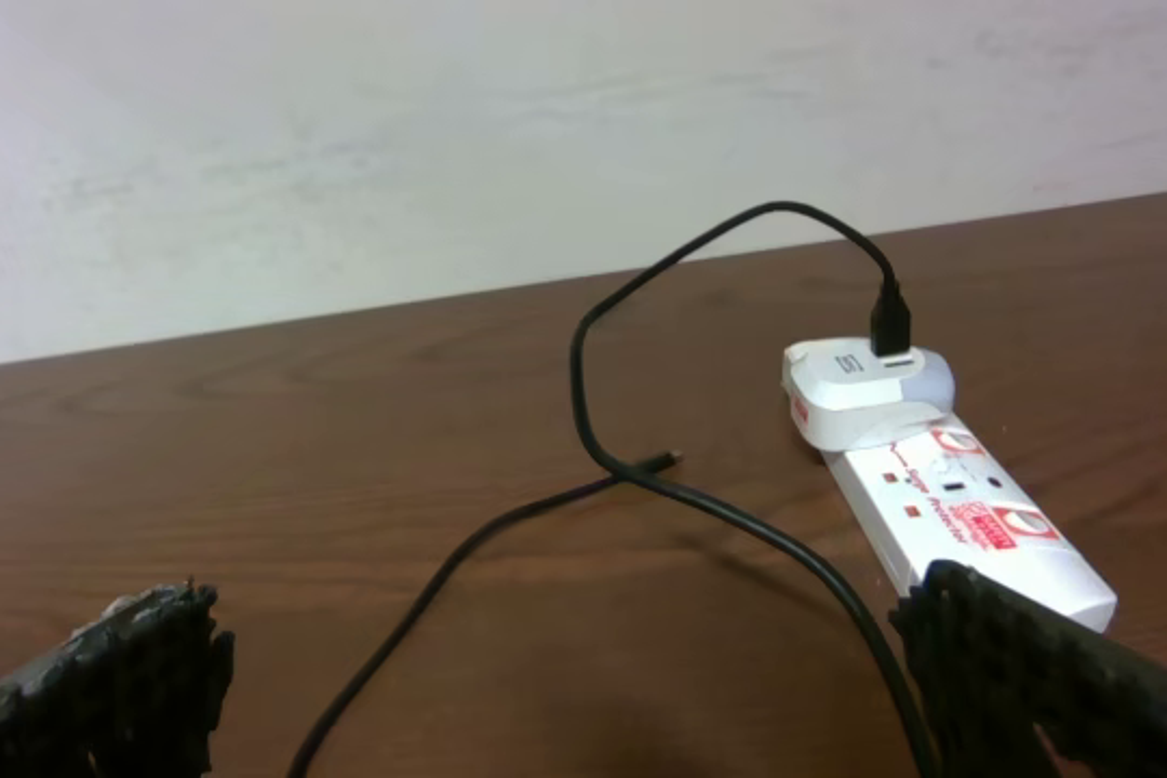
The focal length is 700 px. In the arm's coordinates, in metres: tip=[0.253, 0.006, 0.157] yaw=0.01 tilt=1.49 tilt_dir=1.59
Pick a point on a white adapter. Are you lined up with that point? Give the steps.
White adapter: pixel (863, 396)
Spot straight below the gripper: below the picture
Error right in the picture: about 0.127 m
Error up in the picture: about 0.208 m
Picture right, in the arm's axes = (cos(yaw), sin(yaw)) = (cos(0.01), sin(0.01)) = (1.000, 0.010)
Picture up, in the arm's axes = (-sin(yaw), cos(yaw)) = (-0.010, 1.000)
Move = error right * picture right + error up * picture up = 0.127 * (1.000, 0.010) + 0.208 * (-0.010, 1.000) = (0.125, 0.209) m
New position = tip + move = (0.253, 0.006) + (0.125, 0.209) = (0.378, 0.215) m
Distance to move = sqrt(0.125^2 + 0.209^2) = 0.244 m
Lined up (within 0.02 m)? 0.244 >= 0.02, so no
